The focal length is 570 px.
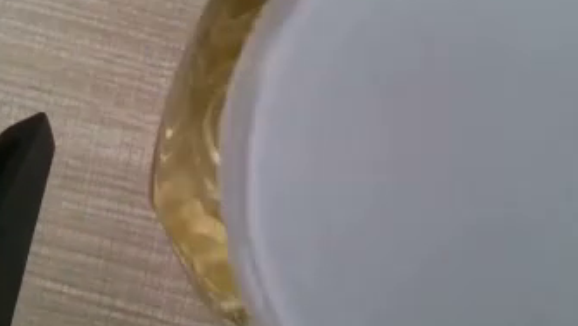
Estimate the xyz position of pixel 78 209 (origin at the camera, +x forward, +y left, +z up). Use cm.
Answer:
(16.5, 6.4, -1.4)

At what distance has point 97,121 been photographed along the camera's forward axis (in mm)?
165

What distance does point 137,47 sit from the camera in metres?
0.165

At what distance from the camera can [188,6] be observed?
6.56 inches

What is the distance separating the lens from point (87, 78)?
16.4 cm

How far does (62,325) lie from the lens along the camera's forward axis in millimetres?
166

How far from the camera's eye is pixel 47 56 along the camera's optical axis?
0.536ft

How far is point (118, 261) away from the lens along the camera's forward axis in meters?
0.166

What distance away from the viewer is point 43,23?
163 millimetres

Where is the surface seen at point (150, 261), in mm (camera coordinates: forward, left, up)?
(167, 42, -29)

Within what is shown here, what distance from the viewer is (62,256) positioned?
16.5 centimetres
